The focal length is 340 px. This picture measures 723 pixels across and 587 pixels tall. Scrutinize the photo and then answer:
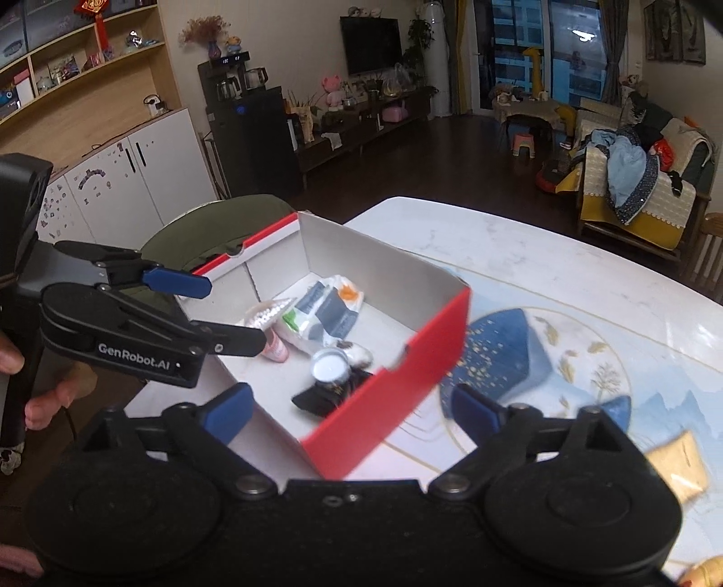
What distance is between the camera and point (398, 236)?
577mm

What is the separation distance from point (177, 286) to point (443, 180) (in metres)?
2.541

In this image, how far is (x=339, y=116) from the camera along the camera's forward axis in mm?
2751

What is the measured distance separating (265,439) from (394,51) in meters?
4.363

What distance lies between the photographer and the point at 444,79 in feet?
12.135

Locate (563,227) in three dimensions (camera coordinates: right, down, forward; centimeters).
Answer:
(130.6, -51.4, 177.5)

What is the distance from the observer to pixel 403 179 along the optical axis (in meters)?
2.505

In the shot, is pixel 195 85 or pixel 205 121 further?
pixel 205 121

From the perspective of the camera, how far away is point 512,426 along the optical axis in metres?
0.077

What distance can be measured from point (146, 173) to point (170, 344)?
75.62 inches

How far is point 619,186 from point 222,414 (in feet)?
6.148

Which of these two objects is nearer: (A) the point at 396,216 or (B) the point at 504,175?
(A) the point at 396,216

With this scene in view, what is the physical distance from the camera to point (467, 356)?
37.7 centimetres

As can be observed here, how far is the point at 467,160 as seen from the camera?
2711 mm

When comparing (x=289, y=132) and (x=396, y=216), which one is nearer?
(x=396, y=216)

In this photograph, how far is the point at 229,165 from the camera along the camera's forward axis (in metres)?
2.131

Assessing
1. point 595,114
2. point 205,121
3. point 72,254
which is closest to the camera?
point 72,254

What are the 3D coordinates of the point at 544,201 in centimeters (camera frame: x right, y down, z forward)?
(135.7, -77.4, 204.4)

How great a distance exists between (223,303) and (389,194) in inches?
83.35

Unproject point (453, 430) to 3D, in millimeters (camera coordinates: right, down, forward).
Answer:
(99, 123, 314)

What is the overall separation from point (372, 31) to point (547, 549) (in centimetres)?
417.3

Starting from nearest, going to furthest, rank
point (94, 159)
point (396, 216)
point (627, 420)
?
1. point (627, 420)
2. point (396, 216)
3. point (94, 159)

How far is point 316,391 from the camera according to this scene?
1.079 feet
